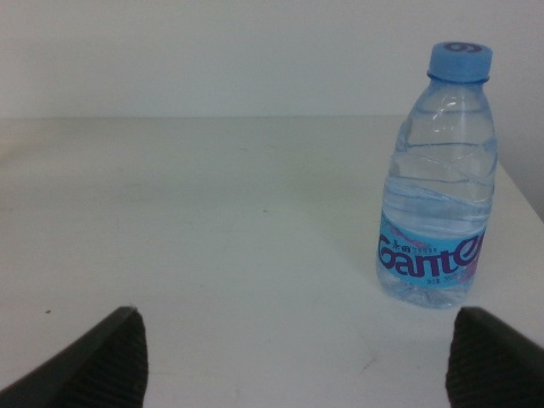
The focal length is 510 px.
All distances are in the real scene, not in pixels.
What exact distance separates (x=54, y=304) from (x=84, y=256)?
0.053m

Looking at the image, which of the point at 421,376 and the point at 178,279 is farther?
the point at 178,279

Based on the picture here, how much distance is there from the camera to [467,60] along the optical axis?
0.261 m

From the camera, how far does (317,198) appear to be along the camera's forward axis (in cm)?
46.8

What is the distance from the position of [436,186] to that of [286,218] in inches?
6.65

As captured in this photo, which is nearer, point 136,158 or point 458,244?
point 458,244

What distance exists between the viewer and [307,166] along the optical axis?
525mm

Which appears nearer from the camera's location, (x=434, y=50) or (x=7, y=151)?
(x=434, y=50)

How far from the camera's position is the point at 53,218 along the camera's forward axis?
17.44 inches

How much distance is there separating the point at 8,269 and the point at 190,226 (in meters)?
0.139

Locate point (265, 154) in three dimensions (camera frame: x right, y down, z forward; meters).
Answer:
(-0.007, -0.053, 0.550)

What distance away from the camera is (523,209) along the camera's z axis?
460 millimetres

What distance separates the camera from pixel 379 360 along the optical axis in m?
0.308

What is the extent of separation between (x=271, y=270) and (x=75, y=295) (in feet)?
0.455

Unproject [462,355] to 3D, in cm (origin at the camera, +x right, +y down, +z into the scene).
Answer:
(4.1, 3.2, 11.0)

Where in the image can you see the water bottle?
(440, 180)

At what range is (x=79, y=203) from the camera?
46.2 cm

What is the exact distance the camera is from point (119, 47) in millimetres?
602
